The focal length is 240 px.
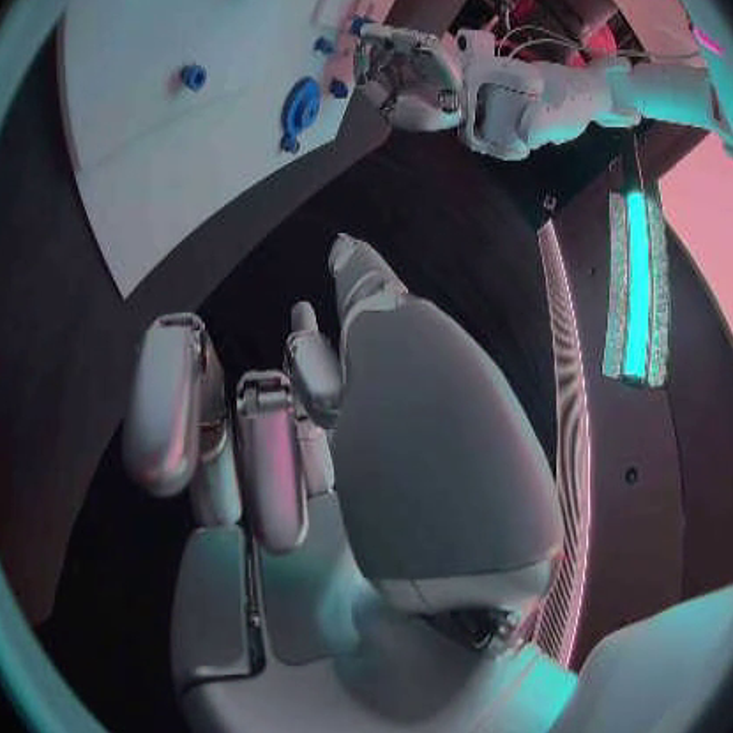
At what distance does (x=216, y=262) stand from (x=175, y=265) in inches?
3.24

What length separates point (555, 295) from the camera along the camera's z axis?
1.686 meters

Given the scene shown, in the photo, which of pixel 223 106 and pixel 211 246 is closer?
pixel 223 106

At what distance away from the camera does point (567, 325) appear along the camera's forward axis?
144.2 centimetres

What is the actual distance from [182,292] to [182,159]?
0.148m

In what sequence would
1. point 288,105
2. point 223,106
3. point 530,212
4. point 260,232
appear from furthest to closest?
point 530,212 > point 260,232 > point 288,105 > point 223,106

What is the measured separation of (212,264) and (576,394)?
5.929 ft

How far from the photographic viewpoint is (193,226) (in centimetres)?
19.0

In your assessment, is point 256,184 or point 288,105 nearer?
point 288,105

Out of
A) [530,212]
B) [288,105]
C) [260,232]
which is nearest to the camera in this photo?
[288,105]

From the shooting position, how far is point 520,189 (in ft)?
7.548

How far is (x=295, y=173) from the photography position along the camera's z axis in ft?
1.101

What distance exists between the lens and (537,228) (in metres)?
2.365

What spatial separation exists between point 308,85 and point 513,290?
5.443ft

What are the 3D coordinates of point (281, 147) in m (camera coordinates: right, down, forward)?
(-0.108, -0.217, 0.238)

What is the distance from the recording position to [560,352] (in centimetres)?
139.9

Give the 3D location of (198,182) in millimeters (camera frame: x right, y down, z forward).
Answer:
(-155, -131, 161)

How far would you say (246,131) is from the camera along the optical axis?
172 millimetres

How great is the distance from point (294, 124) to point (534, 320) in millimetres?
1812

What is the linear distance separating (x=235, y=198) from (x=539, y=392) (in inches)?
63.16

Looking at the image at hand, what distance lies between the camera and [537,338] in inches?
55.60

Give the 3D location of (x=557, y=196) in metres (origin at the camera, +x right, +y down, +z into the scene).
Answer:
(2.343, -1.635, 2.056)

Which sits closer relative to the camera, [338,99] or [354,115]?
[338,99]
